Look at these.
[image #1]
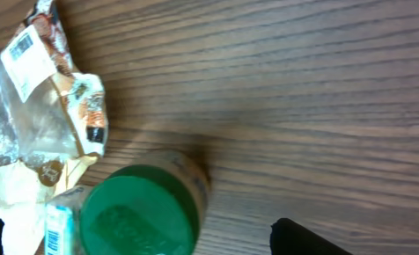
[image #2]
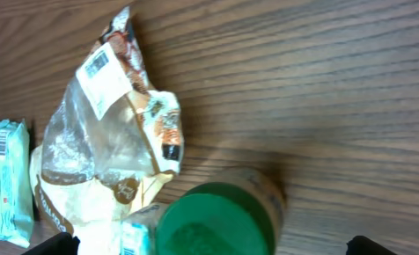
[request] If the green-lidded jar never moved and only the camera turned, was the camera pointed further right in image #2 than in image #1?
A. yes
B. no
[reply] B
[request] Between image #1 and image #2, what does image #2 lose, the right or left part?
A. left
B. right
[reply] B
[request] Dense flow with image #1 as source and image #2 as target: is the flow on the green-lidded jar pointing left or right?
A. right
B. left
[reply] A
